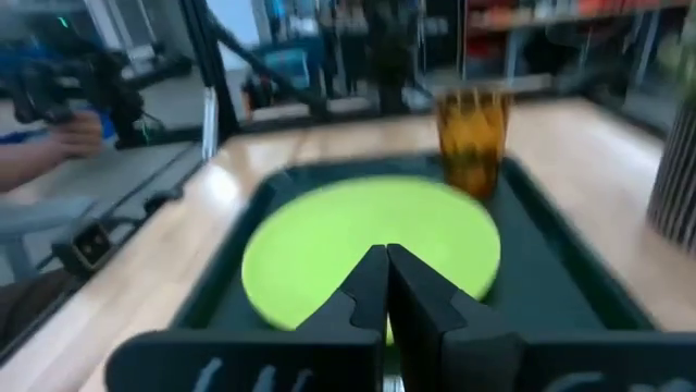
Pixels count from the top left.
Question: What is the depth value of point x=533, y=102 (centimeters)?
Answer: The depth is 67.7 centimeters.

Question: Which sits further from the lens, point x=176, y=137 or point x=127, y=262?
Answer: Point x=176, y=137 sits farther back.

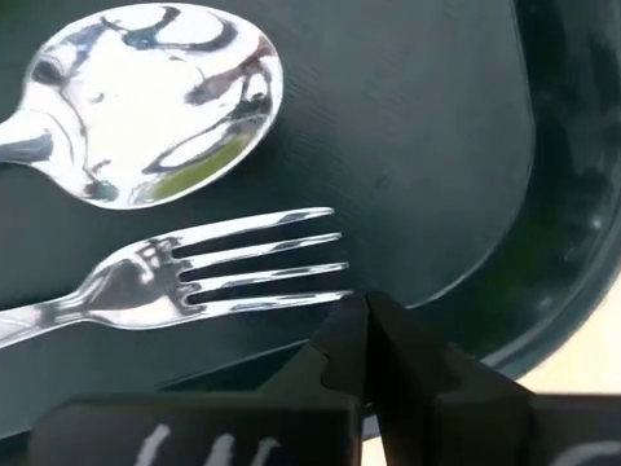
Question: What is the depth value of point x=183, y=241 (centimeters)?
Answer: The depth is 11.4 centimeters.

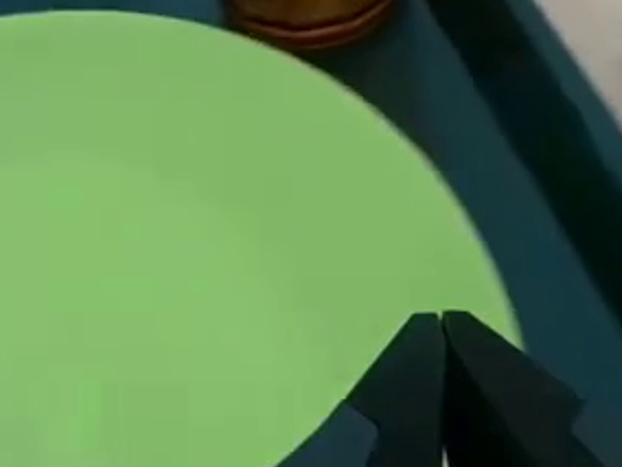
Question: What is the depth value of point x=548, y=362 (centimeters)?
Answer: The depth is 17.4 centimeters.

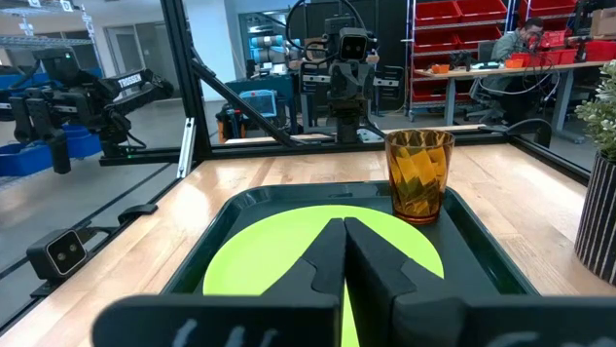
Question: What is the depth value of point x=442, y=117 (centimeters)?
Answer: The depth is 366.5 centimeters.

